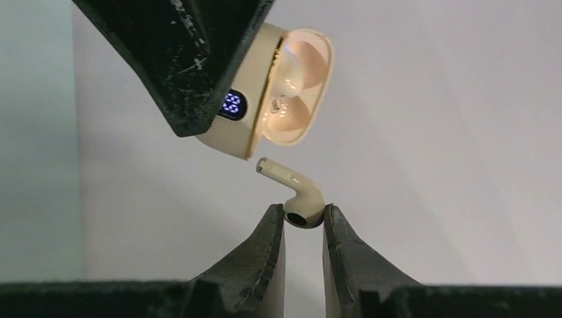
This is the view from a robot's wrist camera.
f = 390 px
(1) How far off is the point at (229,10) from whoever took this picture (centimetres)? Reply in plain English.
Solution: From the viewpoint of this photo, the point at (229,10) is 10.9 centimetres away.
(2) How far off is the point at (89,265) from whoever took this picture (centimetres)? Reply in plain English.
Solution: From the viewpoint of this photo, the point at (89,265) is 66.3 centimetres away.
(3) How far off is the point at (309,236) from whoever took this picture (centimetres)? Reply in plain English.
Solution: From the viewpoint of this photo, the point at (309,236) is 64.8 centimetres away.
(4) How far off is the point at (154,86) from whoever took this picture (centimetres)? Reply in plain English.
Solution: From the viewpoint of this photo, the point at (154,86) is 12.8 centimetres away.
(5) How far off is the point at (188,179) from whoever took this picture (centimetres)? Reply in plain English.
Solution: From the viewpoint of this photo, the point at (188,179) is 65.6 centimetres away.
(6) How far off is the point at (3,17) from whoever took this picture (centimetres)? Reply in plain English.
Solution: From the viewpoint of this photo, the point at (3,17) is 50.8 centimetres away.
